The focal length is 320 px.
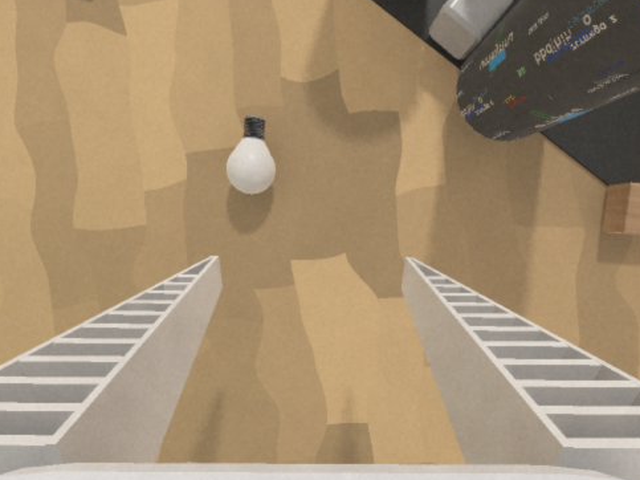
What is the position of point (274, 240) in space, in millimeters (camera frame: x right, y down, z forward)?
(-31, 0, 218)

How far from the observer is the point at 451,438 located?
0.227 metres

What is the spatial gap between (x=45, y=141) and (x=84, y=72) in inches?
2.10

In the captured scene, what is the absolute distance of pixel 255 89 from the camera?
8.39 inches

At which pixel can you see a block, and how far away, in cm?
(630, 210), 20.3 cm

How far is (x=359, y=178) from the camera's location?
0.713ft

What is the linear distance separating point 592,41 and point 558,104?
0.038 metres

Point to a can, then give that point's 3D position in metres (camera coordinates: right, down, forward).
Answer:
(558, 59), at (0.097, -0.074, 0.131)

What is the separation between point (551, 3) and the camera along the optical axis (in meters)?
0.126

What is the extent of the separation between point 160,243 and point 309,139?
124 mm

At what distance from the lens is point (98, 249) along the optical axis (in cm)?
21.6

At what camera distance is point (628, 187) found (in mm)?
204

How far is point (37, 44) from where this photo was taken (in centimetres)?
20.9

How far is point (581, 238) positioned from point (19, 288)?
391 mm

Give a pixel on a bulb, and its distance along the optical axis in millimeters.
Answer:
(252, 159), 186 millimeters

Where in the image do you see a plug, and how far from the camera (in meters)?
[469, 17], 0.184 meters

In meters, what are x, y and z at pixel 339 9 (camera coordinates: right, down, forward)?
(0.013, -0.153, 0.212)

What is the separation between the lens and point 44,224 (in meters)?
0.215
